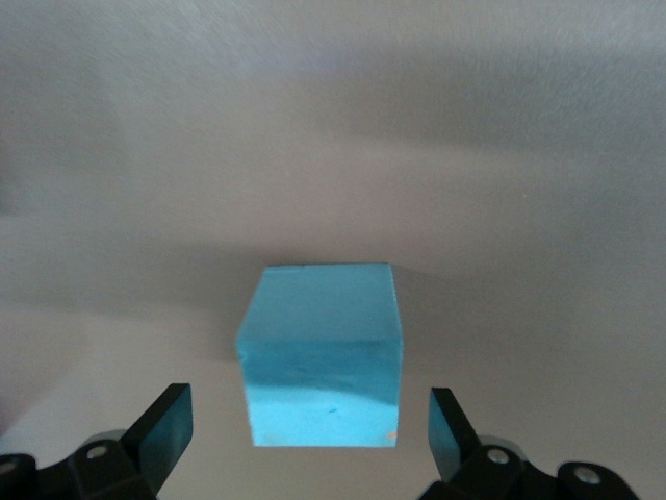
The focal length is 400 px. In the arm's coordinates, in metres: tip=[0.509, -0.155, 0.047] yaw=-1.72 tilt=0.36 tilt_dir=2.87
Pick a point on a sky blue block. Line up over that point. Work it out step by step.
Sky blue block: at (321, 356)
Where the gripper would land: (310, 407)
Gap right in the image ≈ 0.005 m
Gap up in the image ≈ 0.026 m
Image right, in the arm's axes = (cos(yaw), sin(yaw)) = (cos(-1.72), sin(-1.72)) = (-0.149, -0.989)
Image up, in the arm's axes = (-sin(yaw), cos(yaw)) = (0.989, -0.149)
Move = gap right × image right + gap up × image up = 0.005 × (-0.149, -0.989) + 0.026 × (0.989, -0.149) = (0.025, -0.009) m
New position = tip + move = (0.509, -0.155) + (0.025, -0.009) = (0.534, -0.164) m
Length of the move = √(0.025² + (-0.009)²) = 0.027 m
Lined up before moving (within 0.02 m)? 0.027 ≥ 0.02, so no
